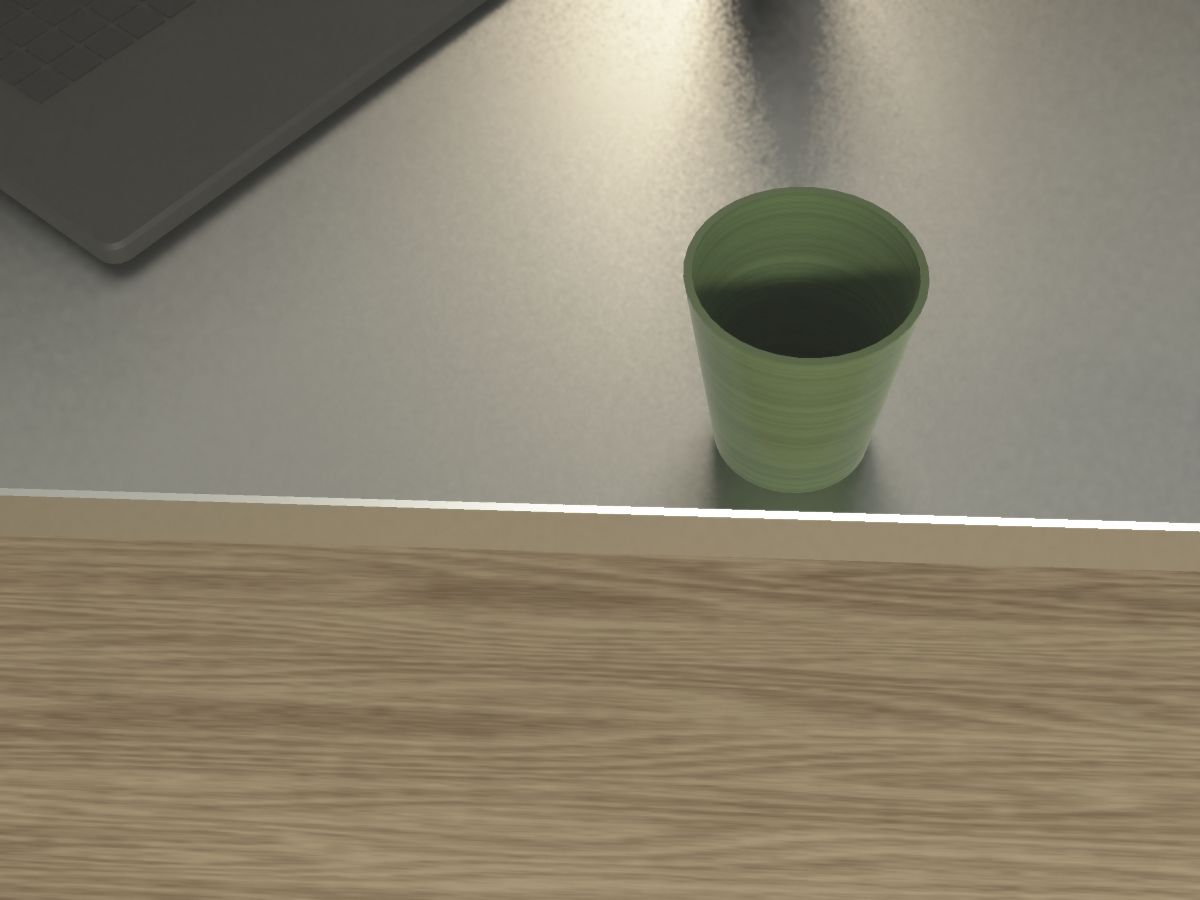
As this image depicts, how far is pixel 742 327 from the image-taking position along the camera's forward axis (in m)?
0.675

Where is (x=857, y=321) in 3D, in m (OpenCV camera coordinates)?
(0.096, -0.048, 0.667)

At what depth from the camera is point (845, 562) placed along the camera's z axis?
169.9 centimetres

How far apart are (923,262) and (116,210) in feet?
1.130

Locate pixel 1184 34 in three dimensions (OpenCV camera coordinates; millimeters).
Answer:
(269, -191, 823)

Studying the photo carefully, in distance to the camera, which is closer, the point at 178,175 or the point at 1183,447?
the point at 1183,447

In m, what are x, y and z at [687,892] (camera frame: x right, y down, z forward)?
(0.073, 0.371, 1.498)

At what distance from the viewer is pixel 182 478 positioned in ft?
2.227

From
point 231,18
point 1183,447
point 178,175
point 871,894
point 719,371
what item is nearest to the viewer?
point 719,371

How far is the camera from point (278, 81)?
2.627 feet

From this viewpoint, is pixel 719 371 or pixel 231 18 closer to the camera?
pixel 719 371

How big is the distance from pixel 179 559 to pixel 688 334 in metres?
1.107

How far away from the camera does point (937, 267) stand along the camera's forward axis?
73.6 cm

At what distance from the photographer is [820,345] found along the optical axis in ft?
2.251

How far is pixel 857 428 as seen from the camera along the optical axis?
63.8 centimetres

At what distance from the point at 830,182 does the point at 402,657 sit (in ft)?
3.186

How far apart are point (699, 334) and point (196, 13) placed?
1.146 ft

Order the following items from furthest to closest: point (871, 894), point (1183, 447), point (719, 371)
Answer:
point (871, 894) → point (1183, 447) → point (719, 371)

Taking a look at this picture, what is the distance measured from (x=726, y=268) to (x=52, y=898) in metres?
1.092

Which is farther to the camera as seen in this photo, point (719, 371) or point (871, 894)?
point (871, 894)

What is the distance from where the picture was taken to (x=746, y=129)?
0.791 meters

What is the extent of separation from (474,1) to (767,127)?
15.8 cm

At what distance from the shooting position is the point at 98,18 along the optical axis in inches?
32.73
